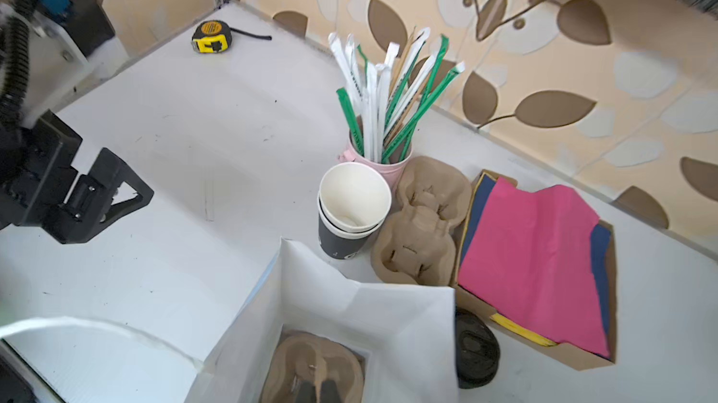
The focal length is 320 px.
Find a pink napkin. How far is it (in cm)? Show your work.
Pixel: (526, 267)
Opposite edges: (527, 328), (580, 198)
Apparent size = √((580 - 527)² + (328 - 198)²) = 140 px
Real size ≈ 20.2 cm
Distance from the camera = focal length · real size / apparent size = 320 · 20.2 / 140 = 46.2 cm
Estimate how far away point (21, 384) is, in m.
0.374
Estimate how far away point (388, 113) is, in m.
0.452
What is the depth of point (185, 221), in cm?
50.7
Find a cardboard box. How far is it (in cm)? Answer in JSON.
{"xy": [568, 353], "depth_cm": 41.5}
